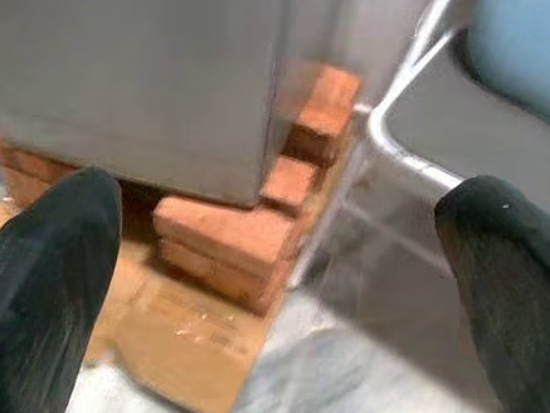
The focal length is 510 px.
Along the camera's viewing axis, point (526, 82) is 0.65 m out.
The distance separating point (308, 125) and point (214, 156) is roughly 0.26 m.
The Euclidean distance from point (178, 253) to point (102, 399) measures 0.25 m.
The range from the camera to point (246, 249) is 0.76 m.
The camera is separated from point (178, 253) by 0.85 m.
